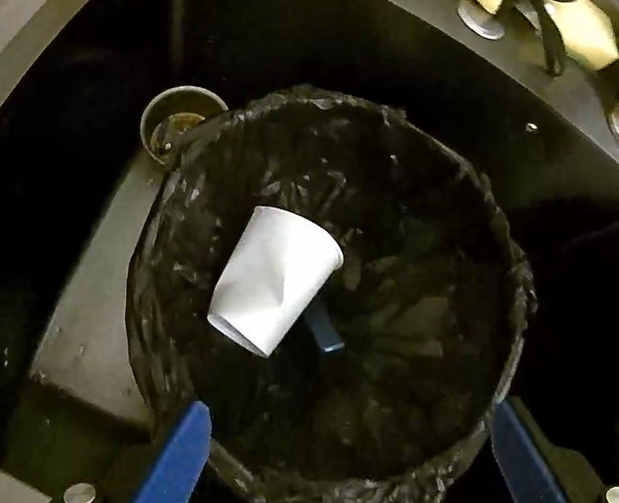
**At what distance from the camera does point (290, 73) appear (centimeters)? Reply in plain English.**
Point (290, 73) appears at a camera distance of 32.4 centimeters.

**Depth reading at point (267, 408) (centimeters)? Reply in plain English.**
From the lens, point (267, 408) is about 29.4 centimeters away.

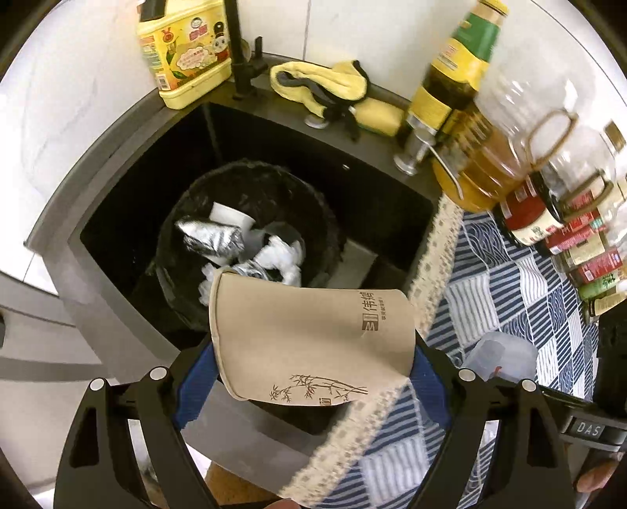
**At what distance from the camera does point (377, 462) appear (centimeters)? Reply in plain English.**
Point (377, 462) appears at a camera distance of 17.2 centimeters.

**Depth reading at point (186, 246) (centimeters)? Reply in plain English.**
From the lens, point (186, 246) is about 32.4 centimeters away.

